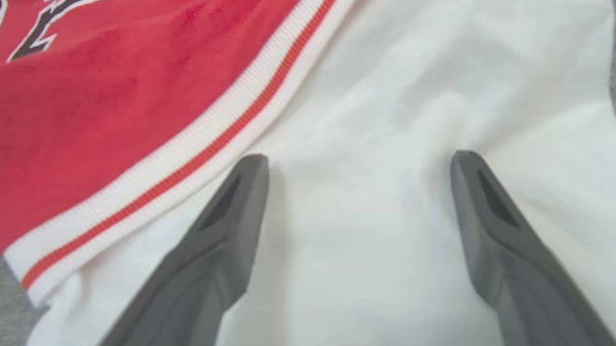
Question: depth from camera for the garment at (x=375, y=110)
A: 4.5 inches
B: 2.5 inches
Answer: A: 4.5 inches

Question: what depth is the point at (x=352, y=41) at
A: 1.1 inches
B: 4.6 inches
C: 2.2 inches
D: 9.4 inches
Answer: B: 4.6 inches

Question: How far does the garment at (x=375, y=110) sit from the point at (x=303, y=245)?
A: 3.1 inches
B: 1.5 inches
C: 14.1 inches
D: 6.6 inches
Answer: B: 1.5 inches

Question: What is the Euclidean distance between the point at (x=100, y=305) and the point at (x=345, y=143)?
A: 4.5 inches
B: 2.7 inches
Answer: B: 2.7 inches

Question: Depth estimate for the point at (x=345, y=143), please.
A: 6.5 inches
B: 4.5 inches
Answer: B: 4.5 inches

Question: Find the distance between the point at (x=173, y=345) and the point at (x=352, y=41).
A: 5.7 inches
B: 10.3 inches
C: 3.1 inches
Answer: C: 3.1 inches

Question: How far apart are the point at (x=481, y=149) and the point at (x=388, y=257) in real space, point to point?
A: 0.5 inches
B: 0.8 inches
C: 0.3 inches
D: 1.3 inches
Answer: D: 1.3 inches

